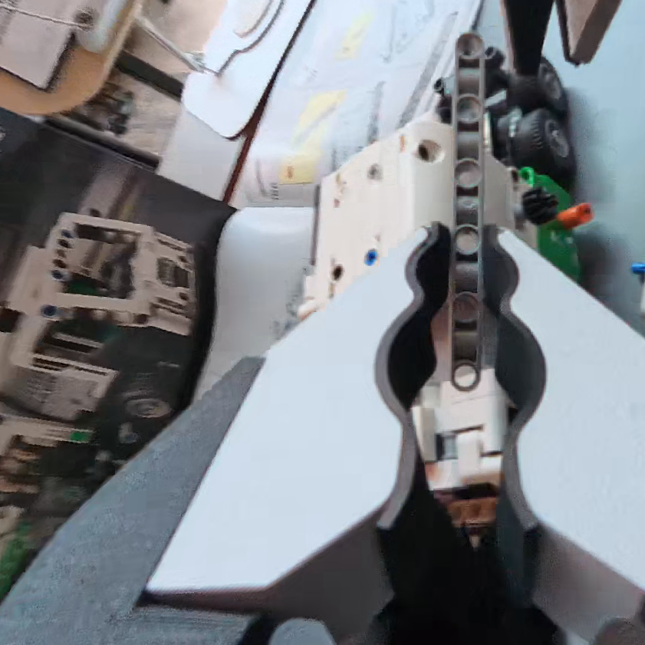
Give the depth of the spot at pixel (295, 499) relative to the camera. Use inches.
3.0in from the camera.

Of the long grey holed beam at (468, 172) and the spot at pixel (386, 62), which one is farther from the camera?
the spot at pixel (386, 62)

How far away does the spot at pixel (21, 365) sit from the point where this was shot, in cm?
About 41.9cm.

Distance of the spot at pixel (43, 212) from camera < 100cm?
yep

